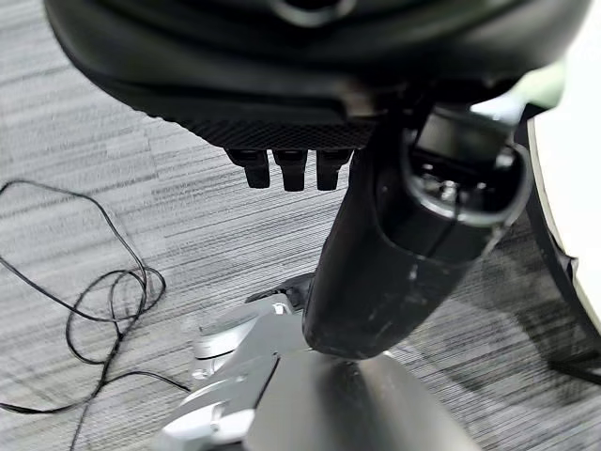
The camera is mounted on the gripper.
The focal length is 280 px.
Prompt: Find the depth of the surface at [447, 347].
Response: Roughly 636 mm.

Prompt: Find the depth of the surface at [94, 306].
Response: Roughly 574 mm.

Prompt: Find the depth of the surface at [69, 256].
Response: Roughly 580 mm.

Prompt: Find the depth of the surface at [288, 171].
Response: Roughly 140 mm.

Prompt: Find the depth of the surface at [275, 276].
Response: Roughly 614 mm.

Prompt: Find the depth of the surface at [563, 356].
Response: Roughly 660 mm.

